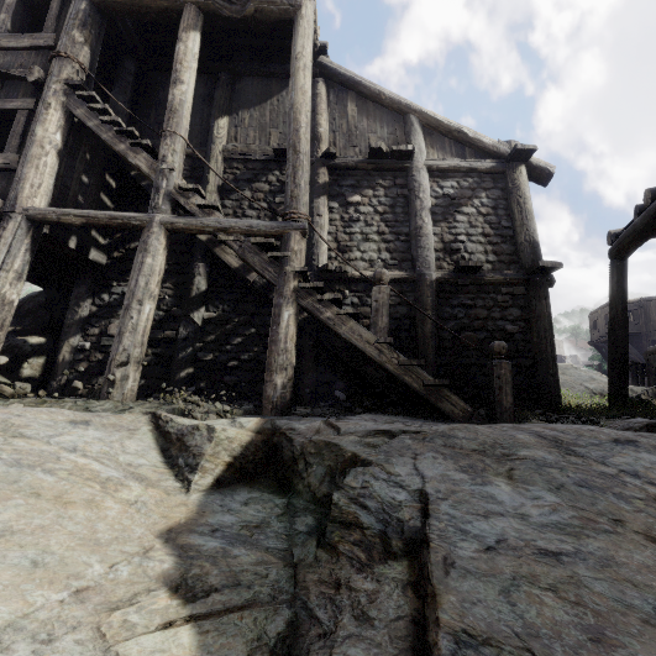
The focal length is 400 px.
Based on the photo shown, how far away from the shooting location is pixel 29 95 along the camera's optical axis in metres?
7.68

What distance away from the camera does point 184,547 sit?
3.22m

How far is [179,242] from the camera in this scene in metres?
9.03

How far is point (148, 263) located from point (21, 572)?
15.6ft

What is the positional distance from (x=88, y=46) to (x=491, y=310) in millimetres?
9829

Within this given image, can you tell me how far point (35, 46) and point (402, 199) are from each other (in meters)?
8.06

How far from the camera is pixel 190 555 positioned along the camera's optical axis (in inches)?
124

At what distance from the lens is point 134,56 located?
9593 millimetres

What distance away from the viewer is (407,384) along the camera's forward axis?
19.5 feet

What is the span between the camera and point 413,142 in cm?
929

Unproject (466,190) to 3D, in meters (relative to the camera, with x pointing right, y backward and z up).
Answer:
(3.32, -9.09, 3.28)

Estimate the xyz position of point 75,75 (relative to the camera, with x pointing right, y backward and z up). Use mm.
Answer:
(-4815, -7619, 4858)

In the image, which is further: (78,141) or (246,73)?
(246,73)

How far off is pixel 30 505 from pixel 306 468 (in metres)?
2.25

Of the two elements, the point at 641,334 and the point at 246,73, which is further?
the point at 641,334

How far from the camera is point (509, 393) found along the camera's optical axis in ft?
19.4

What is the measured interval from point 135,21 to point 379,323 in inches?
382

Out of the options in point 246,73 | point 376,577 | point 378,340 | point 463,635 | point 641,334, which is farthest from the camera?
point 641,334

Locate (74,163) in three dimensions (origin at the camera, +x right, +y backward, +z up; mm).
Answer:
(-4954, -7897, 3253)

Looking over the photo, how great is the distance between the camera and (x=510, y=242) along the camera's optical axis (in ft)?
28.7

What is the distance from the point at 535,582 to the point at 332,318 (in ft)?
14.4

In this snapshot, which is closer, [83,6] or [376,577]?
[376,577]

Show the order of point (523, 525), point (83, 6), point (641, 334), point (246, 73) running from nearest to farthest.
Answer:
point (523, 525) → point (83, 6) → point (246, 73) → point (641, 334)
